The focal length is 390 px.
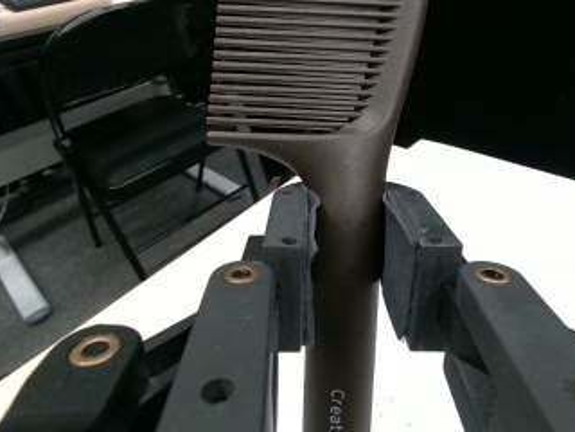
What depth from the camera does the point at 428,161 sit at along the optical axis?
440 millimetres

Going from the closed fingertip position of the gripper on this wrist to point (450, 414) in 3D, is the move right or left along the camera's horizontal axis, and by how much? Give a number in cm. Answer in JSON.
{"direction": "right", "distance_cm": 7.9}

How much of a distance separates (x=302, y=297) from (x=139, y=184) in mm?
1017

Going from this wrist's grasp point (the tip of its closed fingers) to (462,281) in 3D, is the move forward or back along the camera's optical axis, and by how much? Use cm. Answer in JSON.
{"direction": "back", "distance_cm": 4.0}

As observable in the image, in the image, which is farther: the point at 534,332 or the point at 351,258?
the point at 351,258

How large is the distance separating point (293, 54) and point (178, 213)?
1.53 meters

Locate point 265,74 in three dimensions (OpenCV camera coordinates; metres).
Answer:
(-0.005, -0.035, 0.098)

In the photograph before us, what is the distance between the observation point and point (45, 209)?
1.69 meters

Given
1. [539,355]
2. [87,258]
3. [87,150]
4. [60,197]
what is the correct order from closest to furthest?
[539,355] → [87,150] → [87,258] → [60,197]

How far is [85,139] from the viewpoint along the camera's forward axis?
1.12 metres

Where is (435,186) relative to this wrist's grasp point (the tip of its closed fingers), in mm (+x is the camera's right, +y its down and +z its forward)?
(138, -33, 290)

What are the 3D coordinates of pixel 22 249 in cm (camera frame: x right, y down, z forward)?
(-97.1, 12.2, 150.8)

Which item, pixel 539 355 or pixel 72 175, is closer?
pixel 539 355

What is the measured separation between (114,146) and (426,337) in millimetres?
1121

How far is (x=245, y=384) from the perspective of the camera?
0.05m

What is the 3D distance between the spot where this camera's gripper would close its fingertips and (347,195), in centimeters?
1.6

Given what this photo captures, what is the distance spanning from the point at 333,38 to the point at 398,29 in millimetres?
16

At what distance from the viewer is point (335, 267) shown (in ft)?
0.33

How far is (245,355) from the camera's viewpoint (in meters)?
0.06

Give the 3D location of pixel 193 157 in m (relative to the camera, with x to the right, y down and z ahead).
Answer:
(-0.254, -0.159, 1.085)

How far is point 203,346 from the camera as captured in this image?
5.8cm

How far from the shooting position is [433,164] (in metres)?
0.43

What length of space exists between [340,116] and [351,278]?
0.135 feet

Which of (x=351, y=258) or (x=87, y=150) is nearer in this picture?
(x=351, y=258)

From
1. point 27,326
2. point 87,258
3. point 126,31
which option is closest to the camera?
point 126,31

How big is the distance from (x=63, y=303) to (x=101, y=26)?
2.892ft

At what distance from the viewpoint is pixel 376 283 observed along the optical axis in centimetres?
10.3
